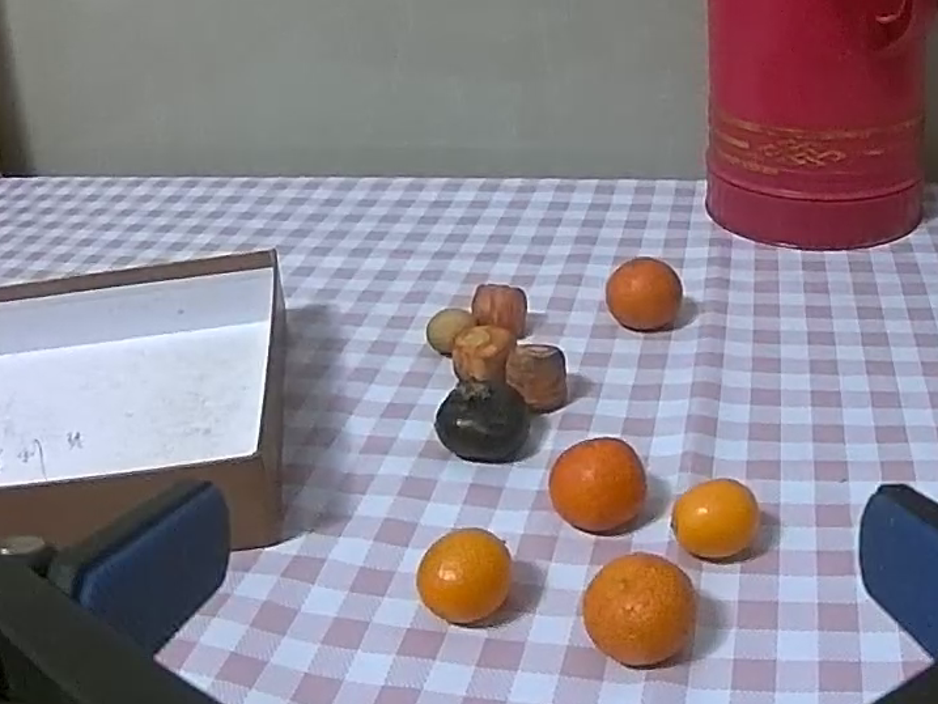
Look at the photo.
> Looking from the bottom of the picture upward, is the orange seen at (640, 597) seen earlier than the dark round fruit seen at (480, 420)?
yes
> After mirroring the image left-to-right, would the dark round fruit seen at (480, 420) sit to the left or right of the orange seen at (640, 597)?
right
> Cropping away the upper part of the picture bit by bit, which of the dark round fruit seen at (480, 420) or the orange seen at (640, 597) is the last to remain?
the orange
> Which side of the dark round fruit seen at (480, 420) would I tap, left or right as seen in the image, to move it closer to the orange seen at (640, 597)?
left
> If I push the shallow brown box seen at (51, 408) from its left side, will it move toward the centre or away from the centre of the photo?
toward the centre
